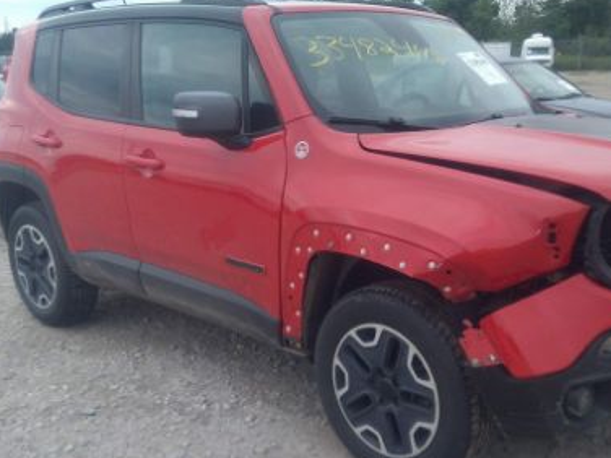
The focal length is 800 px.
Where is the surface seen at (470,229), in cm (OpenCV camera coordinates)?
(56, 0, 265)

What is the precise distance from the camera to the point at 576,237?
2607mm

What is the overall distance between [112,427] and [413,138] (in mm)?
1995

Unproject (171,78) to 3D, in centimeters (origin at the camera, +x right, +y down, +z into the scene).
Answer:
(-65, -73, 401)

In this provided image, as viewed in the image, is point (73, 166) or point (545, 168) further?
point (73, 166)

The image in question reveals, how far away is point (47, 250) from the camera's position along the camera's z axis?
5047mm

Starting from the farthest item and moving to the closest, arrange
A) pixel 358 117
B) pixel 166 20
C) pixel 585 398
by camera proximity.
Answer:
pixel 166 20 > pixel 358 117 > pixel 585 398

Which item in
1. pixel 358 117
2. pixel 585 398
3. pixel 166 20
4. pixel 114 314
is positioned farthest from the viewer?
pixel 114 314

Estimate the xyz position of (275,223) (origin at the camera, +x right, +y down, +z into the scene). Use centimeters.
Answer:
(-12, -2, 335)

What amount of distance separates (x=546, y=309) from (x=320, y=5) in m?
1.98

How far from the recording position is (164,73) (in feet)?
13.3

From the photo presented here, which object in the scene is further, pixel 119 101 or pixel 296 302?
pixel 119 101

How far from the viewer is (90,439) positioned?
3752 mm

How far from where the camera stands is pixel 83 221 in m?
4.56

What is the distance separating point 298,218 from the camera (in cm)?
322

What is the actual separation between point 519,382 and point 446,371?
0.96ft

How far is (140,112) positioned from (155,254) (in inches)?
28.2

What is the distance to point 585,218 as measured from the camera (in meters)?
2.59

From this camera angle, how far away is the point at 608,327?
2549mm

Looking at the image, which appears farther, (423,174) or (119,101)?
(119,101)

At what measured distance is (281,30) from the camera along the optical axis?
3592 mm

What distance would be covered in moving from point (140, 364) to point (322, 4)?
221 cm

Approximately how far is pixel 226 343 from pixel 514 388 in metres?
2.47
